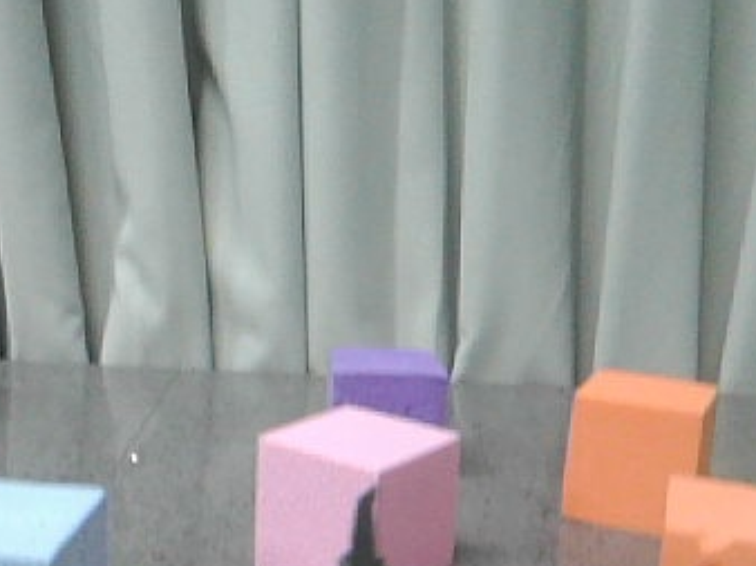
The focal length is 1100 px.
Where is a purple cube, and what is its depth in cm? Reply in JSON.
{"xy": [403, 383], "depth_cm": 56.3}
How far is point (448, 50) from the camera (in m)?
0.739
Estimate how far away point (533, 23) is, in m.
0.718
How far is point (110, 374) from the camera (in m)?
0.764
